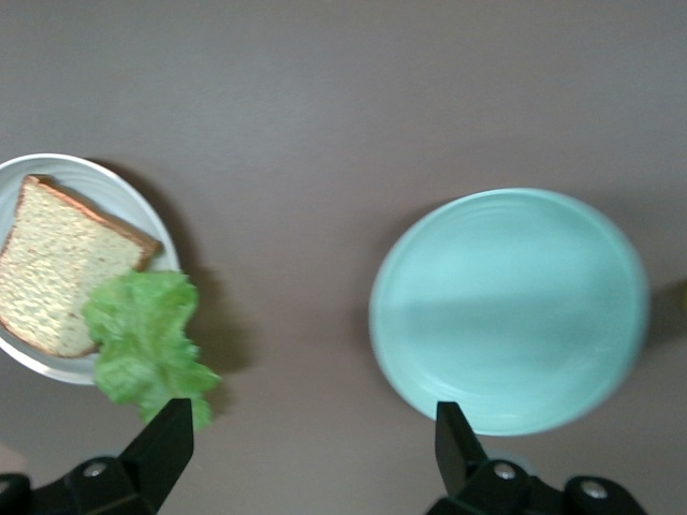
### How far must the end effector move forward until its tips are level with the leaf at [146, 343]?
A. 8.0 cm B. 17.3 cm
B. 17.3 cm

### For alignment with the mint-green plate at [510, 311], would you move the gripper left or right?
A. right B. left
A. right

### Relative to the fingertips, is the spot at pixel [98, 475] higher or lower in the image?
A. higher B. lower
B. lower

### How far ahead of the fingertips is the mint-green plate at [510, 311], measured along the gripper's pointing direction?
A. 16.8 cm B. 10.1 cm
A. 16.8 cm

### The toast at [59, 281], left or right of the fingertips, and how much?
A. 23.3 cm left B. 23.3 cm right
A. 23.3 cm left

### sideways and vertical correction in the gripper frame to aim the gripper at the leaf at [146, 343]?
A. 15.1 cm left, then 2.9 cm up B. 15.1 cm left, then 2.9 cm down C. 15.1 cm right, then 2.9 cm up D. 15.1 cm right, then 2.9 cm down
B. 15.1 cm left, then 2.9 cm down

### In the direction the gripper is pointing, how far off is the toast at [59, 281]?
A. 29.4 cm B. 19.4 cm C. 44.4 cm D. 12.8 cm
B. 19.4 cm

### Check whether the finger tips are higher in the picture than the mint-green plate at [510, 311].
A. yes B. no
B. no

